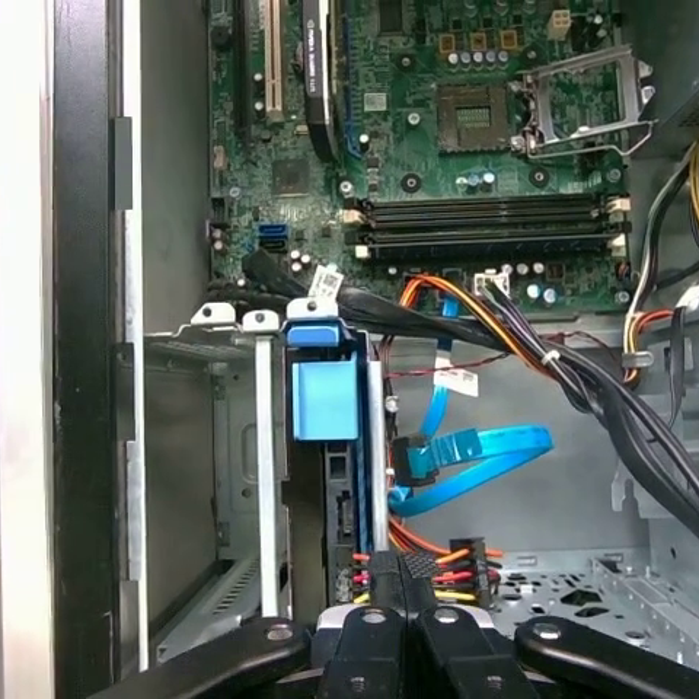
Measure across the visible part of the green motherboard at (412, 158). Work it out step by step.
True span ≈ 24.0 cm
Endpoints: (211, 158), (621, 158)
Span in pixels = 621 - 211 = 410 px
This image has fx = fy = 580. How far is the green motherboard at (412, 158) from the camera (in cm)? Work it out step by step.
Depth = focal length · true span / span in pixels = 580 · 24.0 / 410 = 34.0 cm
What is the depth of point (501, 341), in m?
0.28
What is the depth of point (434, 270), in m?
0.33
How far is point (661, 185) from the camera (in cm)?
34.2
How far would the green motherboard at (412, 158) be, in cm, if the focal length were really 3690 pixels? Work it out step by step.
Depth = focal length · true span / span in pixels = 3690 · 24.0 / 410 = 216.0 cm
